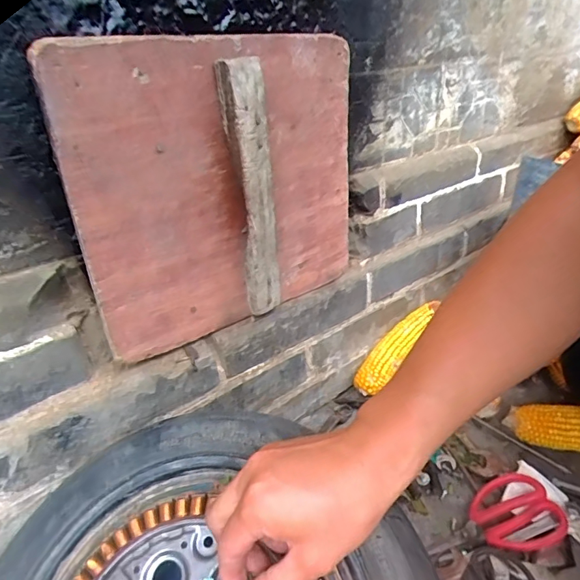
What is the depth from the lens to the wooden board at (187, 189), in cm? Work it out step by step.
Edge pixels: (133, 35), (133, 364)
Actual size parallel to the image plane ≈ 34.8 cm
Apparent size = 364 − 35 = 329 px
Focal length ≈ 450 px
Distance = focal length × actual size / apparent size = 450 × 34.8 / 329 = 47.6 cm
